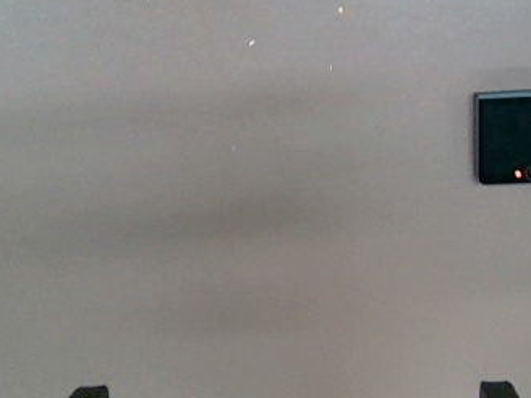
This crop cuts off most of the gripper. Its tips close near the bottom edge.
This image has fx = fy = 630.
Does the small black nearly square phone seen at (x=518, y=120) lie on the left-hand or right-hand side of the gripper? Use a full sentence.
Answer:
Horizontally, the small black nearly square phone seen at (x=518, y=120) is offset from the gripper to the right.
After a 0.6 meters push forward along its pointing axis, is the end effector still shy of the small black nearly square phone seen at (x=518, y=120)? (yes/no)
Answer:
No.
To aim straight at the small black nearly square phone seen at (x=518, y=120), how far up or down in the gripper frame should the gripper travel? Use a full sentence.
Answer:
Viewed through the wrist-mounted camera, the small black nearly square phone seen at (x=518, y=120) is displaced vertically from the gripper's boresight by 0.056 meters up.
